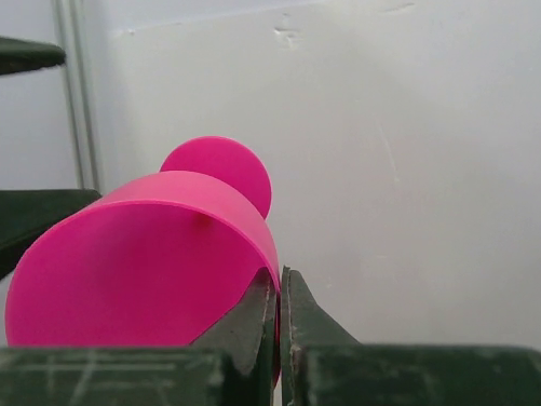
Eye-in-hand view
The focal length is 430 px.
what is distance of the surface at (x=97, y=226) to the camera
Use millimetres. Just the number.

152

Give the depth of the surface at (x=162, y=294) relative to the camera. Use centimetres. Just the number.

17.1

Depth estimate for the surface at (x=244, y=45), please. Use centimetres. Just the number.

48.3

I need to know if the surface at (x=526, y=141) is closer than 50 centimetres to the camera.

Yes

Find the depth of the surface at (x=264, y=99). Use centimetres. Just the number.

48.0

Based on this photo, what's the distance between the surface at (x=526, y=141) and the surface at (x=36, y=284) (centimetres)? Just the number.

35.3

